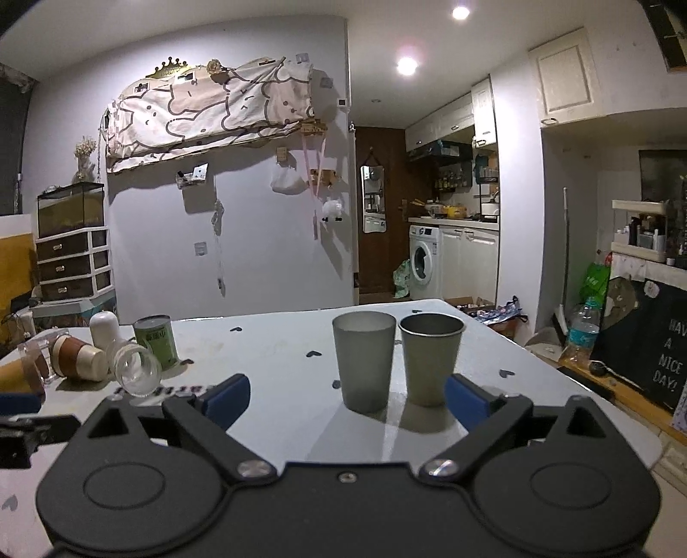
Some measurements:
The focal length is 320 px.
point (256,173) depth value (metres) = 1.203
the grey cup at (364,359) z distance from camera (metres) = 0.352
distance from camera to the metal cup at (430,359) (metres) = 0.353
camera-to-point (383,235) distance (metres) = 3.459
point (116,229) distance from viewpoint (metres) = 1.120
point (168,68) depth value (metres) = 0.976
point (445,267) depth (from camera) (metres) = 2.663
